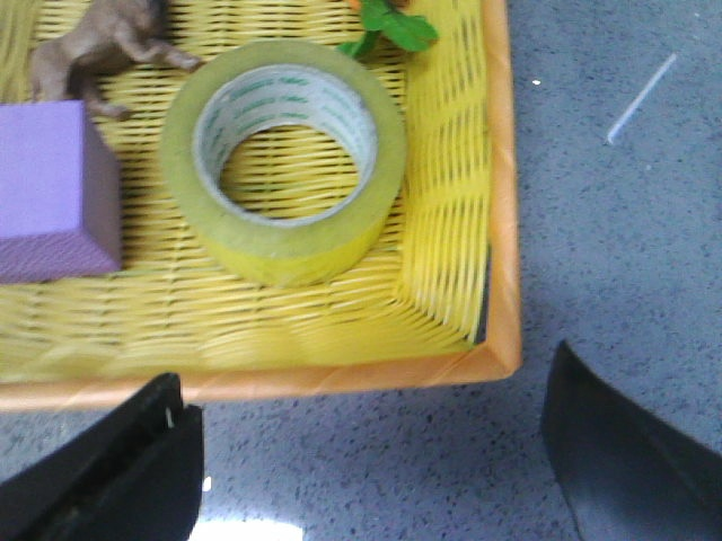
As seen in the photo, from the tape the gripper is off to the right.
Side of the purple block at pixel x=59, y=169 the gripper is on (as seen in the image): right
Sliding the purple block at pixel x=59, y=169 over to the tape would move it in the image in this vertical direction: up.
